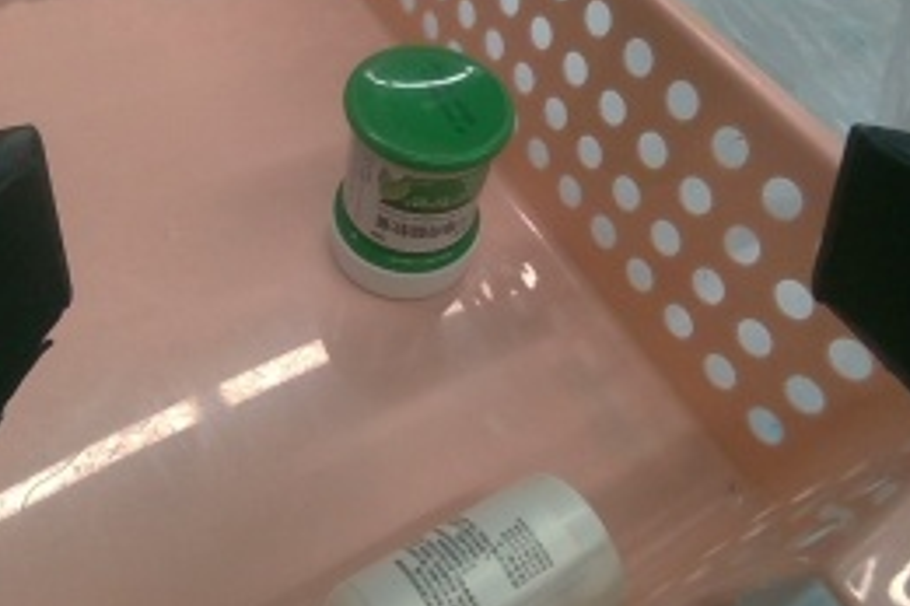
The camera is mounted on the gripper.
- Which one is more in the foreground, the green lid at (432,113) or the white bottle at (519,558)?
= white bottle
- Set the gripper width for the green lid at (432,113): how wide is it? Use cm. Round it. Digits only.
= 4
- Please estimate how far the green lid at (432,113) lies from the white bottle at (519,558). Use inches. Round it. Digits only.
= 4
